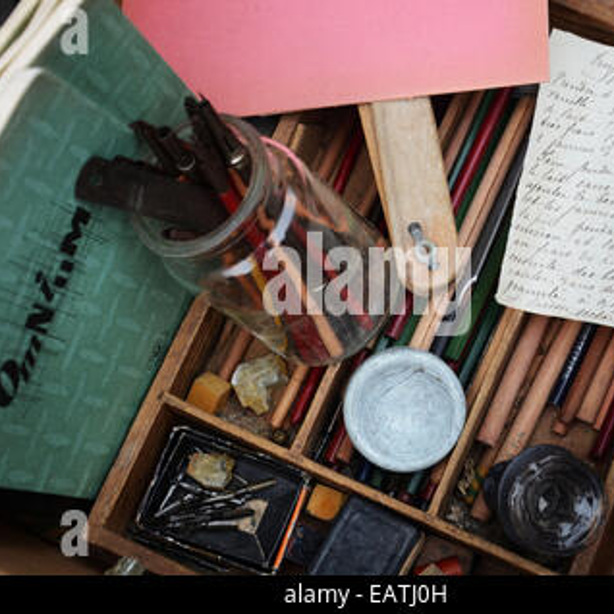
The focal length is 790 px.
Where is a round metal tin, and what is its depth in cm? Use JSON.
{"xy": [404, 410], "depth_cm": 39.0}
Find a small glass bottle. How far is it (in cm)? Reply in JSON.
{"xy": [284, 259], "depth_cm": 34.6}
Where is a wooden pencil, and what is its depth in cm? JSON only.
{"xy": [512, 379], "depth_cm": 39.8}
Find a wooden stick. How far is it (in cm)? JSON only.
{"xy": [479, 209], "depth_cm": 39.7}
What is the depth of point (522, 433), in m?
0.391
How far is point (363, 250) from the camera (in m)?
0.389
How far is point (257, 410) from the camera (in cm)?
41.0
